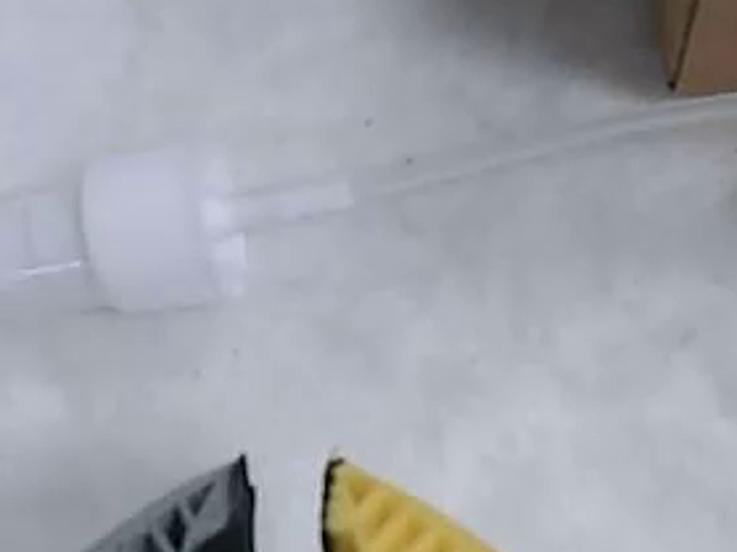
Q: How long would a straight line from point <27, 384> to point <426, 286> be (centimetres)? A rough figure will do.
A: I'd say 6 centimetres.
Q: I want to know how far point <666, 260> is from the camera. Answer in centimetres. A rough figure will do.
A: The camera is 17 centimetres from point <666, 260>.
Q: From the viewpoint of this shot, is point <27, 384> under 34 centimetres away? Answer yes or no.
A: Yes.
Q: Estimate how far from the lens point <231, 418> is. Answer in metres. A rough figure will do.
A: Around 0.17 metres.
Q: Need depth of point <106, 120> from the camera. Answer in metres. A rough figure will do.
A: Roughly 0.19 metres.
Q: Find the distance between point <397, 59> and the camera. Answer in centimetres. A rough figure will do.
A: 18 centimetres.
